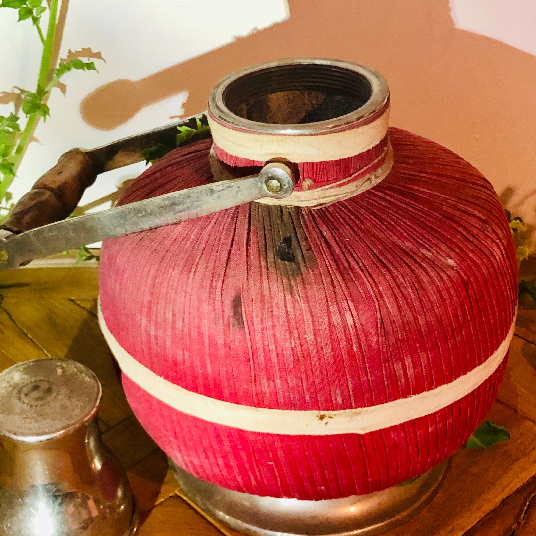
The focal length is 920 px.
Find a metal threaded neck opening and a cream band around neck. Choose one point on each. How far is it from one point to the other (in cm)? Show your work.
Metal threaded neck opening: pixel (299, 96), depth ≈ 66.1 cm
Cream band around neck: pixel (301, 143), depth ≈ 56.2 cm
Offset in the image plane ≈ 4.7 cm
Depth offset = 66.1 − 56.2 = 9.9 cm
Straight-line distance = √(offset in the image plane² + depth offset²) = √(4.7² + 9.9²) = 11.0 cm
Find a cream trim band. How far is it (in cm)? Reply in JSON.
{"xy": [304, 417], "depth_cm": 56.7}
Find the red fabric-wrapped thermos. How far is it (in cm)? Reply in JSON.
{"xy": [314, 302], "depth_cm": 55.0}
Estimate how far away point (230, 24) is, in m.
0.84
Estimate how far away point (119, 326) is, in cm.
61.7
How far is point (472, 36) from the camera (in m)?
0.82
